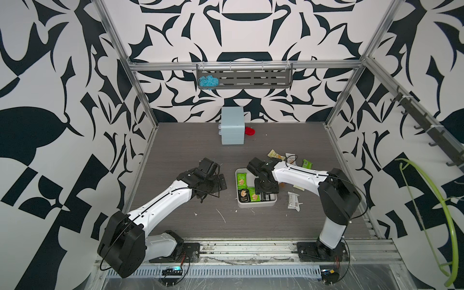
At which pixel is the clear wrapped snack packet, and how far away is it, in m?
(293, 203), 0.871 m
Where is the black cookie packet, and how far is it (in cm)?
(243, 197), 87.3 cm
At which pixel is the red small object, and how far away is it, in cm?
(249, 131), 117.5 cm
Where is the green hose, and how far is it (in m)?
(440, 264), 0.550 m
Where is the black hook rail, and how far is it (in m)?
(424, 121), 0.602 m
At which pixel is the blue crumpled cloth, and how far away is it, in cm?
(210, 82), 92.4 cm
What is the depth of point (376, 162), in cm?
86.3
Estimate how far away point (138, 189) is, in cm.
94.5
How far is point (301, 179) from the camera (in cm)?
54.9
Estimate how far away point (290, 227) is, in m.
0.825
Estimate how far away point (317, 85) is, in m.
1.053
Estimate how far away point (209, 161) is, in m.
0.658
